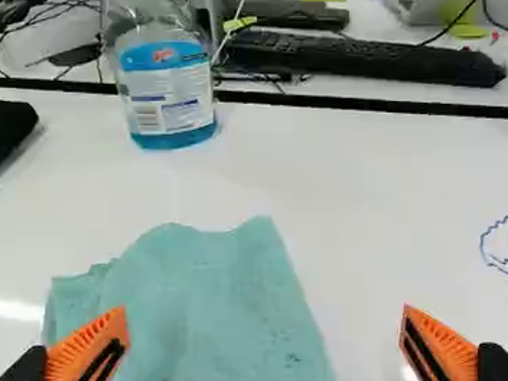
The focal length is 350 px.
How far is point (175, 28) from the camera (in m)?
0.351
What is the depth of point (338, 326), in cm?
25.9
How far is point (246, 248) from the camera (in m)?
0.297
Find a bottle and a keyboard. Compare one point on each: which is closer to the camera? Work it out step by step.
Bottle: at (158, 57), depth ≈ 35.5 cm
Keyboard: at (261, 52), depth ≈ 55.2 cm
Comparison: 35.5 < 55.2
Closer: bottle
